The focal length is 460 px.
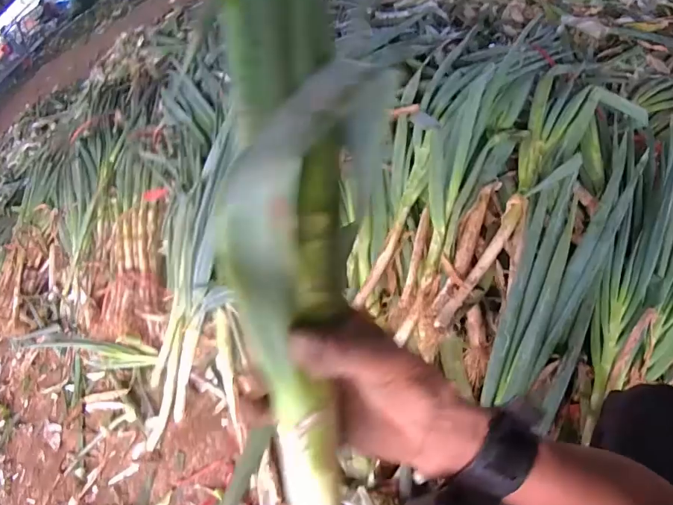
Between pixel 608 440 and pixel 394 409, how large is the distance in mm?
281

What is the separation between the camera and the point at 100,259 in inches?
57.17

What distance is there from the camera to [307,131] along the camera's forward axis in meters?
0.189

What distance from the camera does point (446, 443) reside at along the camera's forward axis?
24.1cm

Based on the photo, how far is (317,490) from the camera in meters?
0.228

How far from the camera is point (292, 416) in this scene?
22.4cm

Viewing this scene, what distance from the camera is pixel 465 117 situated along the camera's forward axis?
78.0 centimetres

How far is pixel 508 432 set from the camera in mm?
237

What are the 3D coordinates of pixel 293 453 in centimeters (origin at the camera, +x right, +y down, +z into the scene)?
(-2.4, 10.6, 22.8)

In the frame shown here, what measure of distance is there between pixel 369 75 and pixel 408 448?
20.1 cm

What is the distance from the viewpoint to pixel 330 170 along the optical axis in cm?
23.6

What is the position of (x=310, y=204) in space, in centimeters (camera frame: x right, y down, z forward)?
(-1.3, -2.4, 23.4)

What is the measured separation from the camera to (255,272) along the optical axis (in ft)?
0.668

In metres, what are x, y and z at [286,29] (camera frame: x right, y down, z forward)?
(-0.028, -0.117, 0.220)
